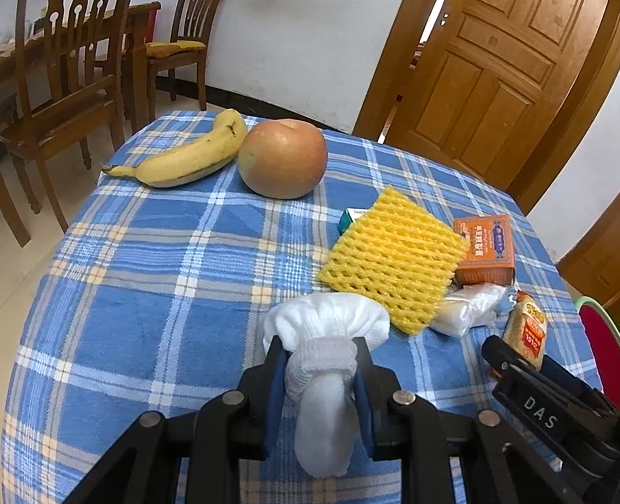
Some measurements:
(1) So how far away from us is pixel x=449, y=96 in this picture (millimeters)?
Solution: 1241 millimeters
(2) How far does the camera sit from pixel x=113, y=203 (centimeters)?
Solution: 18.8 centimeters
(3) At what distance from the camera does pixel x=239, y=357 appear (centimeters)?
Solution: 14.0 centimeters
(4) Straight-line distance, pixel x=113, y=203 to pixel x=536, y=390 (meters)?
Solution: 0.305 meters
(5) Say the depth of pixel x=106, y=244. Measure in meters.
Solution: 0.163 meters
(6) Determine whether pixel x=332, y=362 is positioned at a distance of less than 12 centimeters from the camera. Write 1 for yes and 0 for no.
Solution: 1
